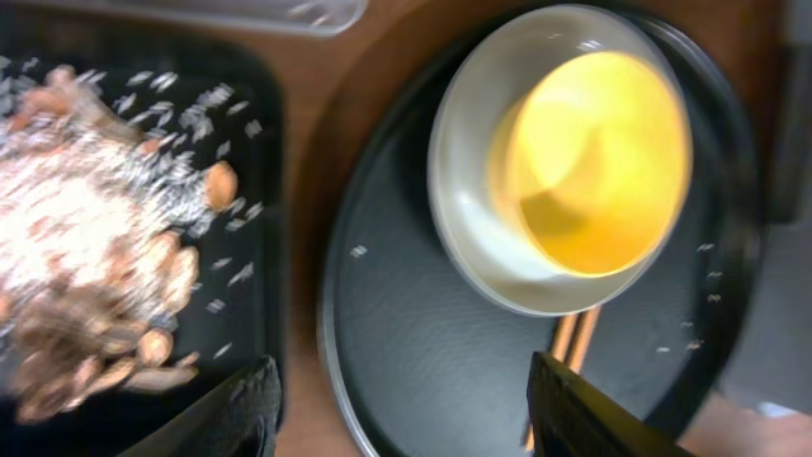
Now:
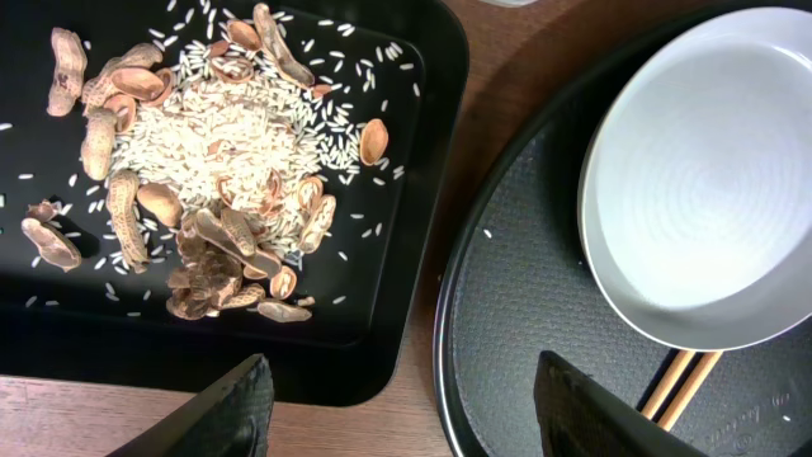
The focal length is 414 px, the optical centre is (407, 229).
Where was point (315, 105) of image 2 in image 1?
[148, 162]
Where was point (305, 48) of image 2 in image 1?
[125, 105]
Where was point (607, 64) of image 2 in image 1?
[429, 74]
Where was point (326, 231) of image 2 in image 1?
[192, 285]
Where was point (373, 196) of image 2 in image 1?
[236, 238]
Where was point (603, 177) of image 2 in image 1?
[454, 175]
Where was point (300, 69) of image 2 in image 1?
[122, 128]
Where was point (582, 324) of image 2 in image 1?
[471, 313]
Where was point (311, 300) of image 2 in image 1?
[194, 357]
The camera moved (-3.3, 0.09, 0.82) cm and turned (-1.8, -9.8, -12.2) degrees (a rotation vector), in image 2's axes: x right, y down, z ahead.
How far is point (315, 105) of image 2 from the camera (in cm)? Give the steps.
Same point in image 1: (148, 162)
Lens distortion: small
Without the rotation = (148, 162) rotated by (1.8, 9.8, 12.2) degrees = (255, 112)
Disparity in x = 255 - 315 = -60 px
Pixels from centre = 255 - 407 = -152 px
Depth = (focal length × move right - pixels from centre × move ahead) / disparity = (414 × (-3.3) - (-152) × 0.82) / (-60) = (-1366.2 - (-124.64)) / (-60) = -1241.56 / (-60) = 20.7 cm
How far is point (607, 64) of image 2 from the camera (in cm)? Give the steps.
Same point in image 1: (429, 74)
Lens distortion: small
Without the rotation = (429, 74) rotated by (1.8, 9.8, 12.2) degrees = (537, 70)
Disparity in x = 537 - 607 = -70 px
Pixels from centre = 537 - 407 = 130 px
Depth = (focal length × move right - pixels from centre × move ahead) / disparity = (414 × (-3.3) - 130 × 0.82) / (-70) = (-1366.2 - 106.6) / (-70) = -1472.8 / (-70) = 21.0 cm
